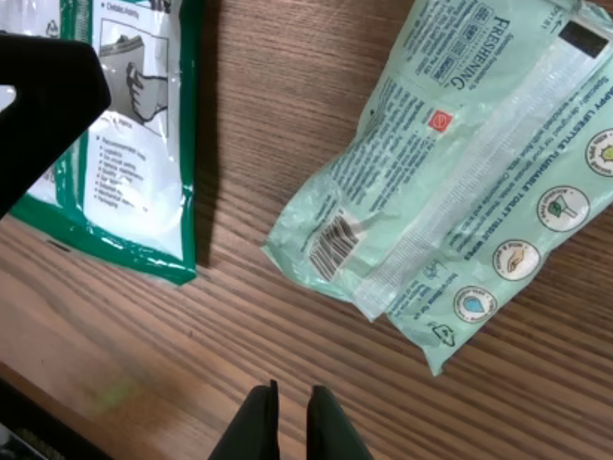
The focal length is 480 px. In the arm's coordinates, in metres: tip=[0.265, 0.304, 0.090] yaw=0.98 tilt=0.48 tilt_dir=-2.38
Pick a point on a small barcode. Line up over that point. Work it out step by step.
Small barcode: at (337, 240)
Spot straight below the gripper: (395, 273)
Gap right in the picture ≈ -0.022 m
Gap up in the picture ≈ 0.007 m
Picture right, in the arm's axes = (cos(yaw), sin(yaw)) = (cos(0.98), sin(0.98)) = (0.557, 0.830)
Picture up, in the arm's axes = (-sin(yaw), cos(yaw)) = (-0.830, 0.557)
Move = gap right * picture right + gap up * picture up = -0.022 * (0.557, 0.830) + 0.007 * (-0.830, 0.557) = (-0.018, -0.014) m
New position = tip + move = (0.265, 0.304) + (-0.018, -0.014) = (0.247, 0.290) m
Length of the move = sqrt((-0.018)^2 + (-0.014)^2) = 0.023 m
Lined up before the move (within 0.02 m)? 0.023 >= 0.02, so no
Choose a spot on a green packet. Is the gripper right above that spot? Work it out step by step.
Green packet: at (531, 104)
Spot straight below the gripper: (395, 273)
Gap right in the picture ≈ 0.032 m
Gap up in the picture ≈ 0.054 m
Picture right, in the arm's axes = (cos(yaw), sin(yaw)) = (cos(0.98), sin(0.98)) = (0.557, 0.830)
Picture up, in the arm's axes = (-sin(yaw), cos(yaw)) = (-0.830, 0.557)
Move = gap right * picture right + gap up * picture up = 0.032 * (0.557, 0.830) + 0.054 * (-0.830, 0.557) = (-0.027, 0.057) m
New position = tip + move = (0.265, 0.304) + (-0.027, 0.057) = (0.238, 0.361) m
Length of the move = sqrt((-0.027)^2 + 0.057^2) = 0.063 m
Lined up (within 0.02 m)? 0.063 >= 0.02, so no
